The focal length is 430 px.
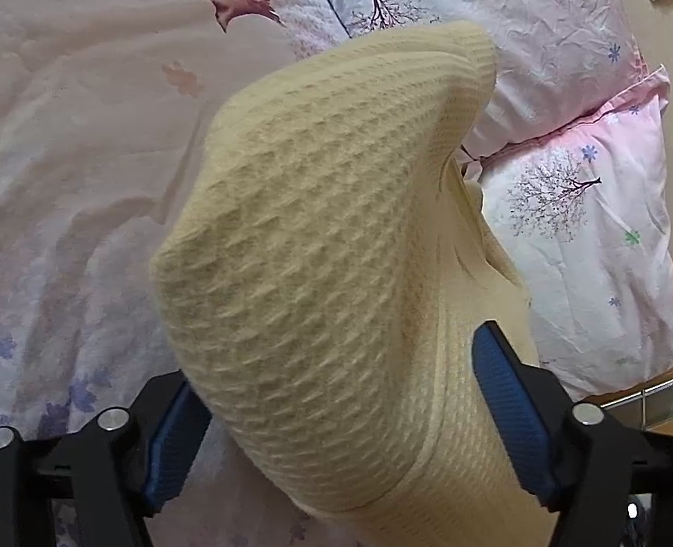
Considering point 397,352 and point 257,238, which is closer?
point 257,238

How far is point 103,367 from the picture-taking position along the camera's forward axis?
4.06 inches

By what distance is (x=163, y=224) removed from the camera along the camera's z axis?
0.138 m

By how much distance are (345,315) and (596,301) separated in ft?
1.992

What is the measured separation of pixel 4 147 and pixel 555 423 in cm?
15.2

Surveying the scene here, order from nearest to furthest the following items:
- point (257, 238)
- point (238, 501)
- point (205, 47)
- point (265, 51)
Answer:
point (257, 238) → point (238, 501) → point (205, 47) → point (265, 51)

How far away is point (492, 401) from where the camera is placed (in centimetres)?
10.2

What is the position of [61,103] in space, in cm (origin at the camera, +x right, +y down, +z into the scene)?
(-9.0, -5.1, 10.8)

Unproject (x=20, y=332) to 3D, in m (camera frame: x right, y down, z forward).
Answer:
(-0.078, 0.017, 0.084)

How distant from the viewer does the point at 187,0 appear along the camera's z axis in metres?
0.179

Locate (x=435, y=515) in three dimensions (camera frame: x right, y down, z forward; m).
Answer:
(0.026, 0.068, 0.103)

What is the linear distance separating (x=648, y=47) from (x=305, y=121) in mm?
672

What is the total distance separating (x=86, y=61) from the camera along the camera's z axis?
118mm

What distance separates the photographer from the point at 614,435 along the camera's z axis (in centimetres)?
6.6

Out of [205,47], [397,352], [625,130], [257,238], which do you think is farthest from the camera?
[625,130]

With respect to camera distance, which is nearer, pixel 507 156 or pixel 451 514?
pixel 451 514

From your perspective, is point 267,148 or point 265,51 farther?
point 265,51

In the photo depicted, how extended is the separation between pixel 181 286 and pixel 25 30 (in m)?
0.113

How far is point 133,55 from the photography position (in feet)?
0.461

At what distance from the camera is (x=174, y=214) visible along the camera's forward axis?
143mm

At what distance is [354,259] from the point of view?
8.6cm

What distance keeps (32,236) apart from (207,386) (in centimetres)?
6.5

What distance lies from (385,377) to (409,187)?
46 millimetres
